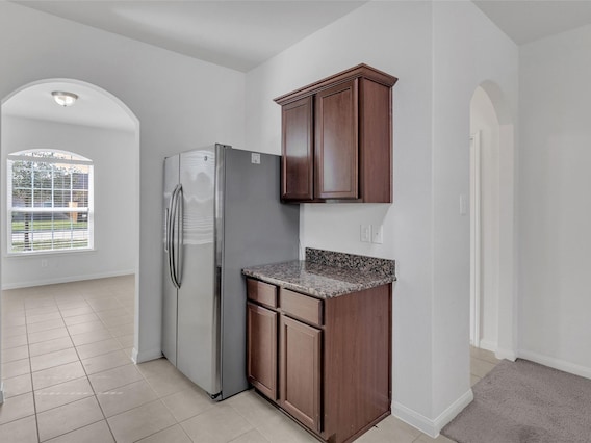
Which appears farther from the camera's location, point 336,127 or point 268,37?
point 268,37

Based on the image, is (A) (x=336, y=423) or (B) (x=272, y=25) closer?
(A) (x=336, y=423)

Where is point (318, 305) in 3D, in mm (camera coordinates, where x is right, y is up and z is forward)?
(132, -480, 1939)

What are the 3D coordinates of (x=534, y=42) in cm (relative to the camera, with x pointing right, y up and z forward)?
(211, 159, 307)

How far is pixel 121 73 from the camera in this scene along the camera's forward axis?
292cm

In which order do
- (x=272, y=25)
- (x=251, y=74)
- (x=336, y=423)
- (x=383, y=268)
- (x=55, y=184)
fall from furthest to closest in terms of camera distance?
(x=55, y=184)
(x=251, y=74)
(x=272, y=25)
(x=383, y=268)
(x=336, y=423)

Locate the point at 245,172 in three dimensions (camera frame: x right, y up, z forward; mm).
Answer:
(-385, 374, 2538)

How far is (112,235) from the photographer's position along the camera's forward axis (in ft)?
21.6

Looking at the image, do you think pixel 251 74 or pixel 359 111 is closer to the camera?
pixel 359 111

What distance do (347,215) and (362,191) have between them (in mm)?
520

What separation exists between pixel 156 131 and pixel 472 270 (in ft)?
11.2

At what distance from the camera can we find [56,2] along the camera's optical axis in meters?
2.42

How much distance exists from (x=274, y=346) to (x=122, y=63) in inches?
107

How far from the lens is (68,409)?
228cm

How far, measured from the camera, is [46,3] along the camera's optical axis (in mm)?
2427

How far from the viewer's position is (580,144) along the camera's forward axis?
2887mm

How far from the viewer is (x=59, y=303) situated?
476 centimetres

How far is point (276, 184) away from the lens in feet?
9.01

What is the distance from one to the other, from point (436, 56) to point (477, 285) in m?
2.35

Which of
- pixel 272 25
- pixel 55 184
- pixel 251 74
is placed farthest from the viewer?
pixel 55 184

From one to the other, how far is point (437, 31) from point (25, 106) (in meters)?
5.62

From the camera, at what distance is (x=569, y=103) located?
2.94 meters

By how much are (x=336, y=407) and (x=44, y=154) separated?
6497mm
